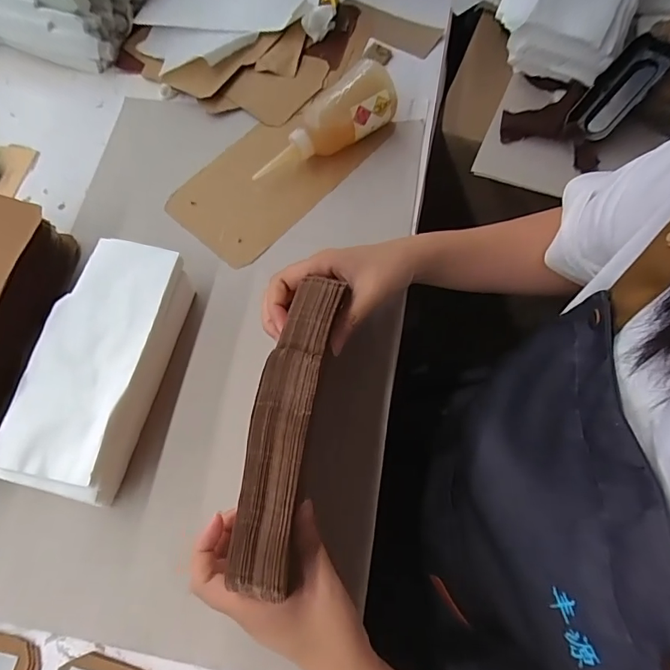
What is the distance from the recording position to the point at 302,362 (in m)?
0.312

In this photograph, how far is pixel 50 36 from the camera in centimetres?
52.5

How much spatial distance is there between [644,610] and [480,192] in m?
0.471

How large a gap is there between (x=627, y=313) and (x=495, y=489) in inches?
6.05

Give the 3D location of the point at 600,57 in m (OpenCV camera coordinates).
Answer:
(0.288, -0.302, 0.512)

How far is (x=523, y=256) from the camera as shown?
0.434 metres

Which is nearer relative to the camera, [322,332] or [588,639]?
[588,639]

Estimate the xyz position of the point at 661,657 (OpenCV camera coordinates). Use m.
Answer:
(0.152, 0.150, 0.214)

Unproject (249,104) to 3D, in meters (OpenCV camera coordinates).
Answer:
(-0.101, -0.267, 0.529)

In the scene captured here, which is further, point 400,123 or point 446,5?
point 446,5

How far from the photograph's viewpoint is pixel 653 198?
0.297 m

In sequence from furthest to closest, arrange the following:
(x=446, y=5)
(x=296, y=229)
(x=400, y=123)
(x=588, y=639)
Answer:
(x=446, y=5), (x=400, y=123), (x=296, y=229), (x=588, y=639)

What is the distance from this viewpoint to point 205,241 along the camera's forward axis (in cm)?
46.7

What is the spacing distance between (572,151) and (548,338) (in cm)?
28.7

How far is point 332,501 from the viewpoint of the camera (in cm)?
39.9

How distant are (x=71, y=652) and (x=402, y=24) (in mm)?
763

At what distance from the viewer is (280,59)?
54.8 centimetres

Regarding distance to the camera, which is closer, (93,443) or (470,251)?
(93,443)

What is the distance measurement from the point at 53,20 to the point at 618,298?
653 mm

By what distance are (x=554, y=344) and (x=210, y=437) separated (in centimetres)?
29.6

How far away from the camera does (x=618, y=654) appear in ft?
0.772

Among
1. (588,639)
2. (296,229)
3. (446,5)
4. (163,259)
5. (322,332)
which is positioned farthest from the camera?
(446,5)

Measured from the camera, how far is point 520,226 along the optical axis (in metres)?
0.447
